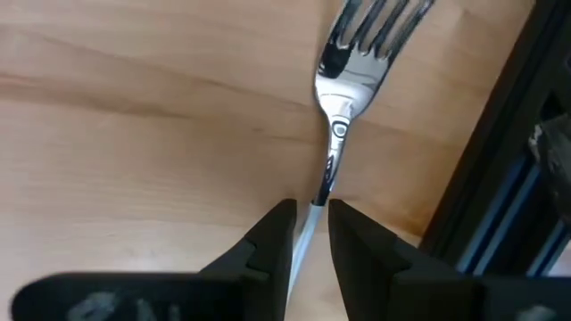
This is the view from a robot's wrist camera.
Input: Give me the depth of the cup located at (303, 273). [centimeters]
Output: cup not found
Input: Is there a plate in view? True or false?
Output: false
